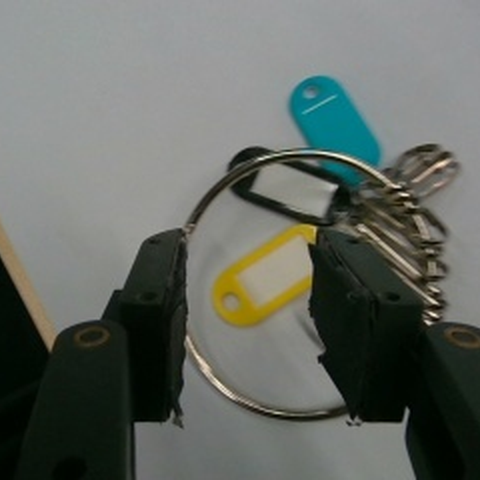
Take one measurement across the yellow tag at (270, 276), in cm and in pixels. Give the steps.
Physical span ≈ 2.2 cm
Endpoints: (253, 250), (287, 302)
Span in pixels = √((287 - 253)² + (302 - 250)²) = 62 px
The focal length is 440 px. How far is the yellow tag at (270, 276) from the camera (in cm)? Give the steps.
Distance = focal length × physical span / span in pixels = 440 × 2.2 / 62 = 15.6 cm
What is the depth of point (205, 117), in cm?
18.2
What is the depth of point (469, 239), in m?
0.16
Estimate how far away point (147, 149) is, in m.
0.18
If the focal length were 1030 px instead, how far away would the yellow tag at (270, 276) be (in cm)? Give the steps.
Distance = focal length × physical span / span in pixels = 1030 × 2.2 / 62 = 36.5 cm
